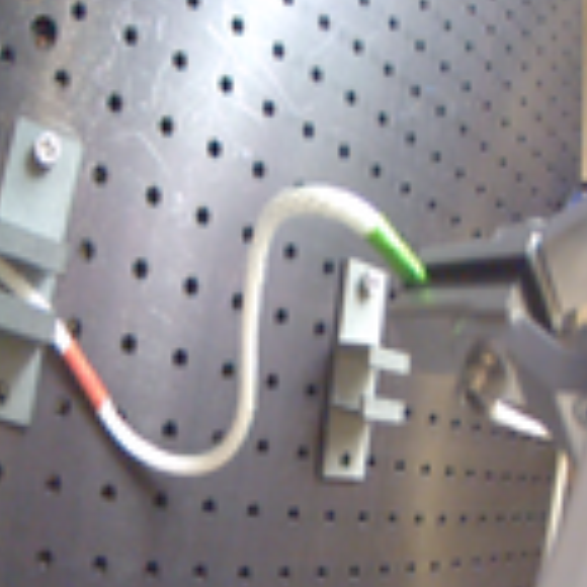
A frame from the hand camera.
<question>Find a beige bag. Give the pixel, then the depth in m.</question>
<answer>This image doesn't seem to have a beige bag in it.</answer>
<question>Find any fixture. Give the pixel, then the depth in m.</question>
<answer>361,366, 0.270 m</answer>
